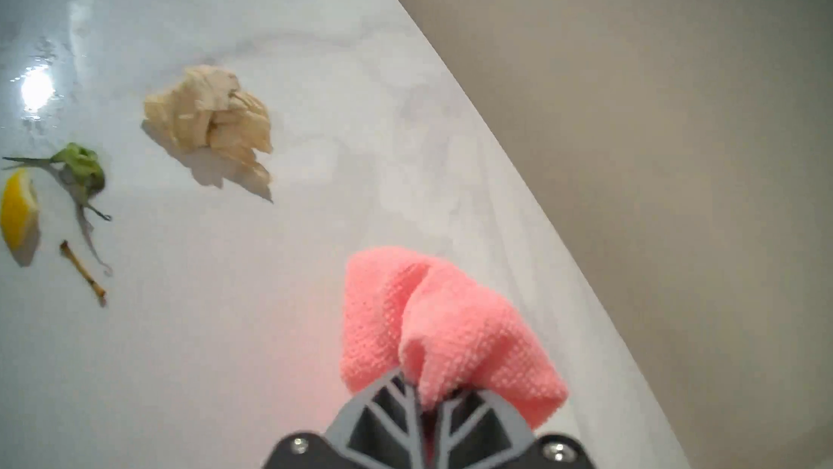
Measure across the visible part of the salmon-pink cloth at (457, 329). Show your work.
True size ≈ 4.0 cm
Edges: (442, 401), (469, 276)
Apparent size = √((469 − 442)² + (401 − 276)²) = 128 px
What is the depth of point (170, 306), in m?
0.142
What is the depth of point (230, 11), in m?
0.275
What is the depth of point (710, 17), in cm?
58.1
